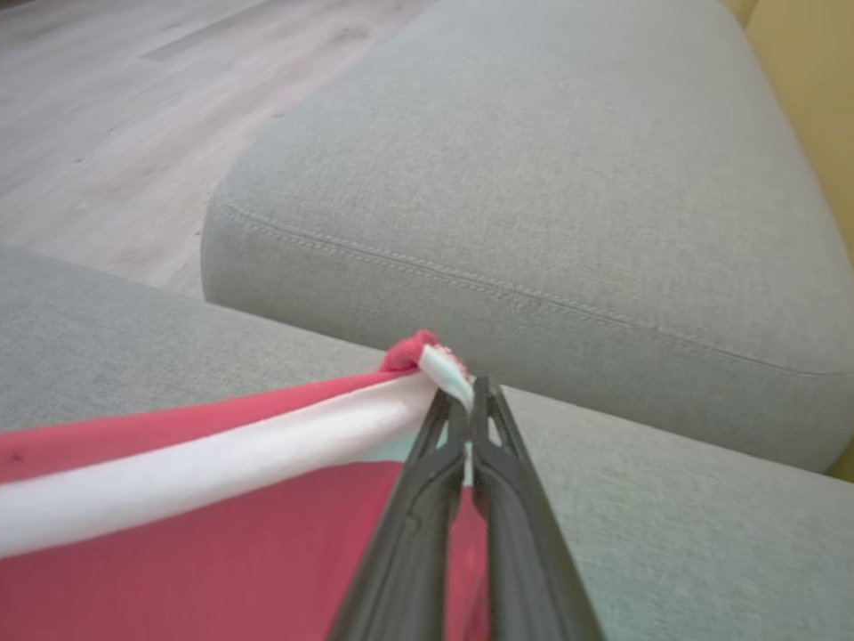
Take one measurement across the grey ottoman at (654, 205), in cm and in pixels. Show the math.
Physical size ~ 49.1 cm
Endpoints: (301, 106), (848, 260)
Size in pixels = sqrt((848 - 301)**2 + (260 - 106)**2) = 568 px
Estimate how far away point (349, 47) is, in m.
1.408
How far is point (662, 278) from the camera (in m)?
0.303
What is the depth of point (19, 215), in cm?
79.7
